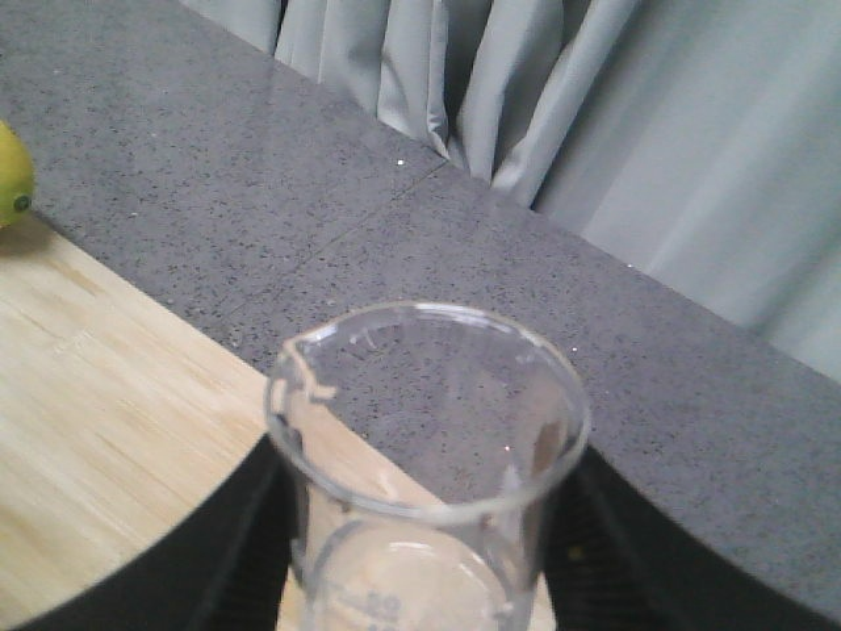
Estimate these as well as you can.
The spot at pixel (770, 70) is 0.18 m above the work surface.
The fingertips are 0.15 m off the work surface.
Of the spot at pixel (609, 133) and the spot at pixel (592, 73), the spot at pixel (609, 133) is lower.
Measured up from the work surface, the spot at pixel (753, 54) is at 0.19 m.
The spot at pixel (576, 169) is 0.05 m above the work surface.
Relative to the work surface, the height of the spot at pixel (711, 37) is 0.18 m.
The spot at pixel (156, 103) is 0.00 m above the work surface.
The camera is 0.24 m above the work surface.
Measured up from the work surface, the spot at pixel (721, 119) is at 0.14 m.
